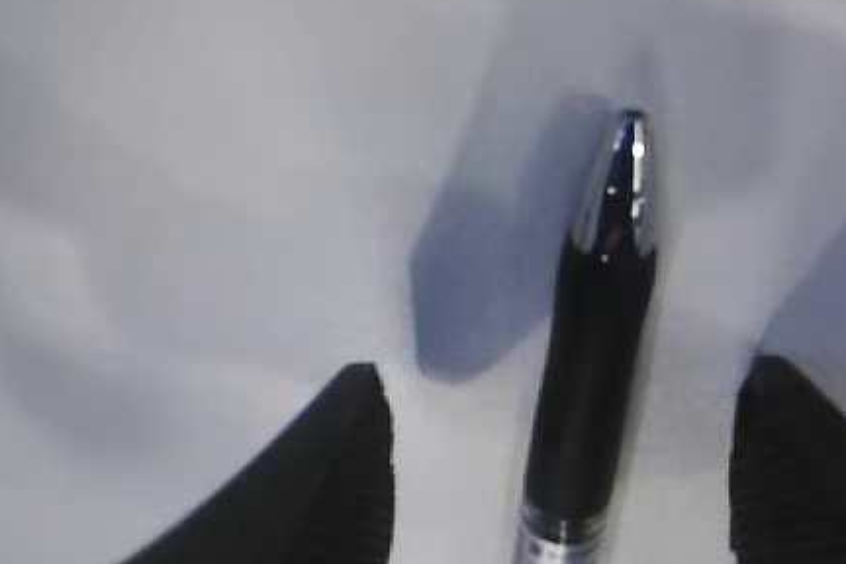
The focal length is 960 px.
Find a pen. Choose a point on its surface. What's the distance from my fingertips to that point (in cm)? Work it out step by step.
Where the fingertips would meet: pixel (554, 387), depth ≈ 12.1 cm
Pen: pixel (606, 273), depth ≈ 10.9 cm
Forward = object depth - fingertip depth = 10.9 - 12.1 = -1.2 cm
Right of the fingertips ≈ 0.6 cm
Down from the fingertips ≈ -1.6 cm
Total distance = √(forward² + right² + down²) = √((-1.2)² + 0.6² + (-1.6)²) = 2.1 cm
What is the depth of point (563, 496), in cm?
12.2
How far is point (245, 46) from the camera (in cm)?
11.6
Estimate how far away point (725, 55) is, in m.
0.106
